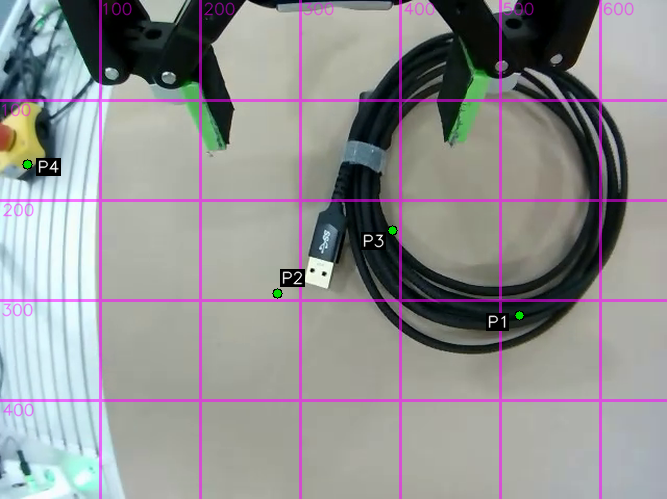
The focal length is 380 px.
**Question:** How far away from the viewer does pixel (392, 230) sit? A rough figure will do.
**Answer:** roughly 18 centimeters

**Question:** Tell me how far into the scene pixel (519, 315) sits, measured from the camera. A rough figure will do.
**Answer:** roughly 16 centimeters

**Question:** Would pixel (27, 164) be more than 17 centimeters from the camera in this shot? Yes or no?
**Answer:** yes

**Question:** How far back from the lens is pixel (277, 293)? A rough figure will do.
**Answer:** roughly 18 centimeters

